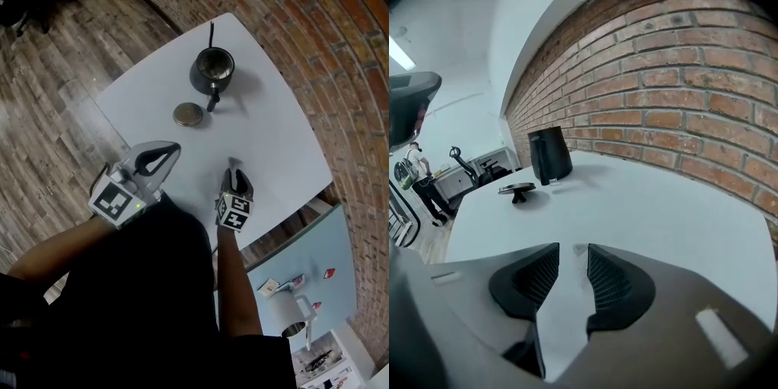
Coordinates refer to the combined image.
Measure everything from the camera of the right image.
What's the distance to the tea bag near 579,249 from the camera position? 6.3 in.
Depth check: is the surface at 575,169 in front of the surface at 597,148 from the camera's point of view? Yes.
The surface at 517,158 and the surface at 543,148: which one is nearer to the camera? The surface at 543,148.
The tea bag near 579,249 to the surface at 676,159, how far? 13.8 in.
